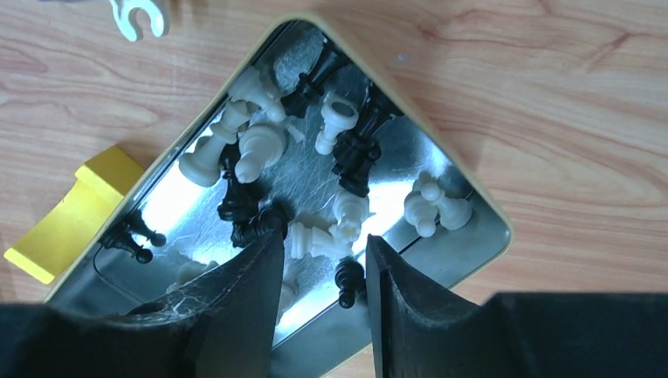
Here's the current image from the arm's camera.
Need depth of pixel (113, 114) from the camera. [cm] 17.5
Guess how far pixel (367, 375) is from the lens. [cm] 24.3
how far pixel (57, 137) from pixel (367, 375)
[cm] 22.3
How far is pixel (575, 262) from me, looking through this camera, in cm? 19.7
